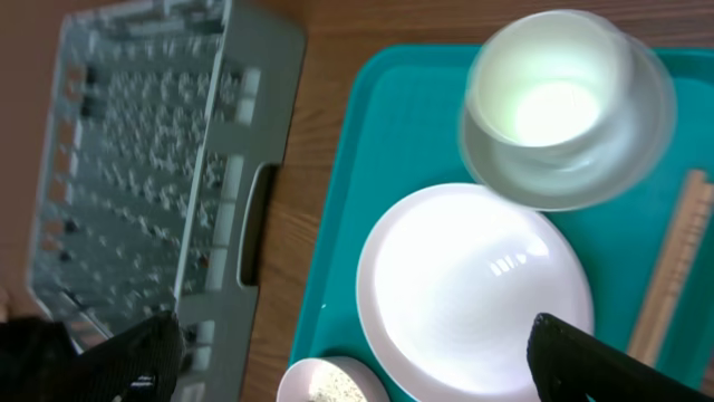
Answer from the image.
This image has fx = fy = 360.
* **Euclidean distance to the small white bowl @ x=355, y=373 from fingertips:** 26 cm
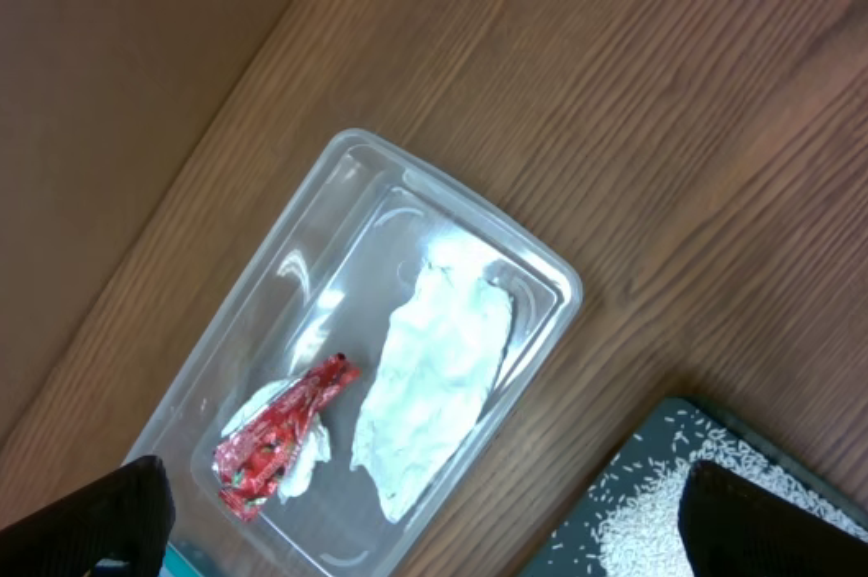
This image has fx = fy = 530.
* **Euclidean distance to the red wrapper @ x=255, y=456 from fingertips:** 34 cm
